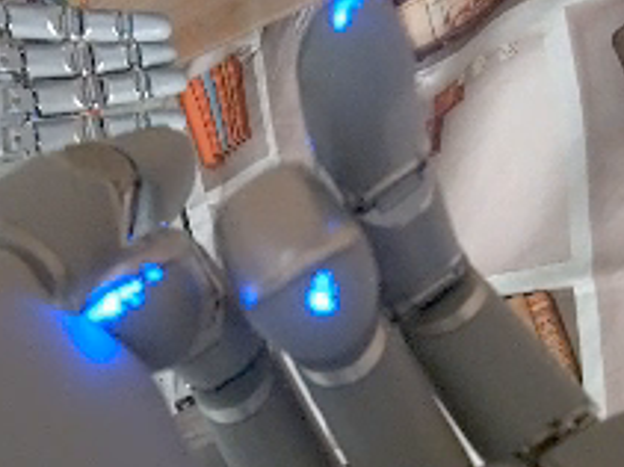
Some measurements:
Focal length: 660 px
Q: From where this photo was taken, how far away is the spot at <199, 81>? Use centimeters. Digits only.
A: 90.8
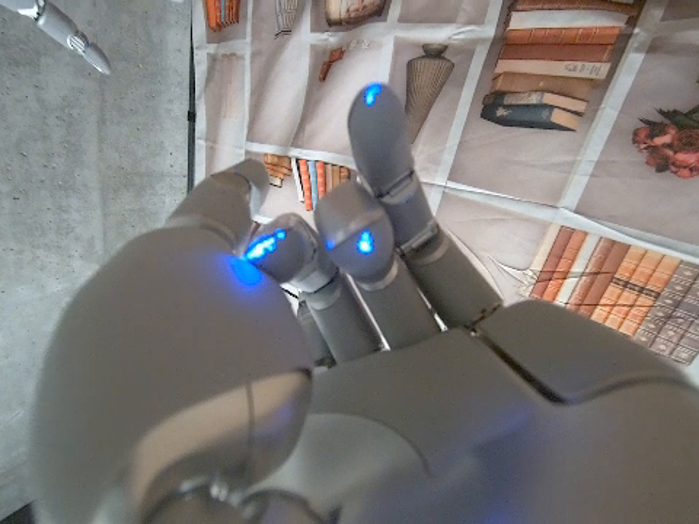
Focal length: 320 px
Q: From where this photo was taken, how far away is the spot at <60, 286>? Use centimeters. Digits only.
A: 80.0
